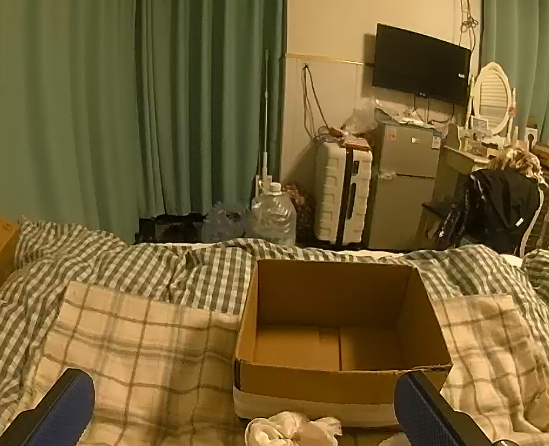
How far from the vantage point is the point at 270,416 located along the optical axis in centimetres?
33.0

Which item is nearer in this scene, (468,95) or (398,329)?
(398,329)

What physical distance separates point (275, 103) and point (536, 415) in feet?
6.84

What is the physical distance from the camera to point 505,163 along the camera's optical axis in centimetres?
132.8

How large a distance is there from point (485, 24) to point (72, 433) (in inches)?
105.52

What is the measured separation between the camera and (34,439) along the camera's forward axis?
0.06 m

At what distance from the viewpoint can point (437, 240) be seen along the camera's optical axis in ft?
4.92

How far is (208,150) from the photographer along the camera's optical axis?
228.2 cm

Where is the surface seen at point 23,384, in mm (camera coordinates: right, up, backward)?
(-302, -187, -325)

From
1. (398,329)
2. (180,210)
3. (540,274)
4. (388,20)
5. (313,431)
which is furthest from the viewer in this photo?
(180,210)

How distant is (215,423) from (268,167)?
6.738ft

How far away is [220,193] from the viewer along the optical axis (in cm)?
243.1

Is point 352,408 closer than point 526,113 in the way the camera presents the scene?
Yes

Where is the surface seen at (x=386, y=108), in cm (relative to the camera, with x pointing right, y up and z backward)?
(70.5, 73.0, -212.2)

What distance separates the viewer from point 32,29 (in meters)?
0.86

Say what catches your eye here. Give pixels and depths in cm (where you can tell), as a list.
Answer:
- crumpled white cloth (293, 437): 29.3 cm
- water jug (272, 216)

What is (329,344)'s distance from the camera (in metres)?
0.47

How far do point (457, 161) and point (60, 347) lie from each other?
208.7 cm
